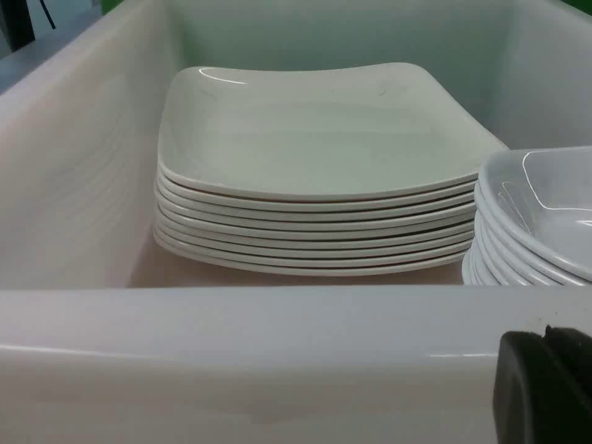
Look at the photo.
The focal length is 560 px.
point (500, 209) range from camera: 244 mm
distance to point (310, 19) minus distance to point (230, 265): 189 mm
depth at point (431, 231): 349 mm
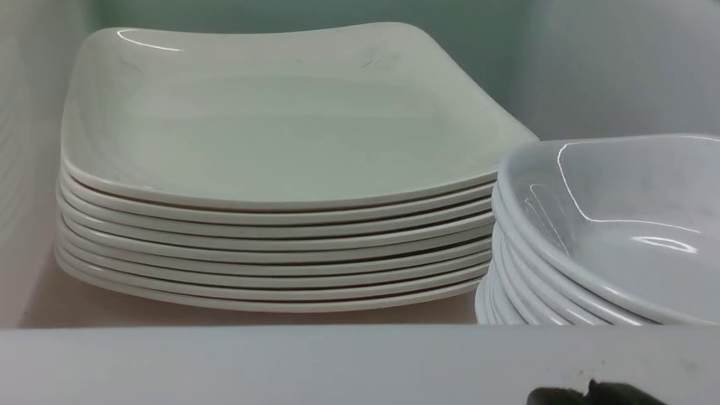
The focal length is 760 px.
point (656, 337) range from camera: 157 mm
distance to point (64, 22) minus distance to point (49, 296): 113 mm
depth at point (718, 345): 156 mm
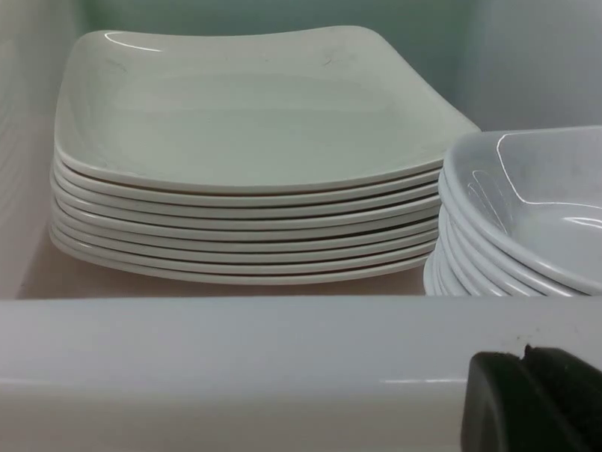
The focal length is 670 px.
point (554, 380) range from camera: 105 mm
distance to point (7, 192) minus distance to point (565, 177): 82 mm
depth at point (559, 283): 222 mm
